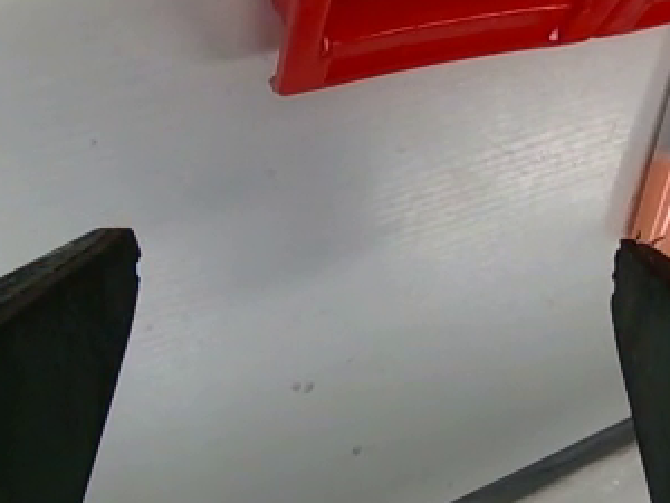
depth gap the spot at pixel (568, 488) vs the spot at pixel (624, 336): 27.6 centimetres
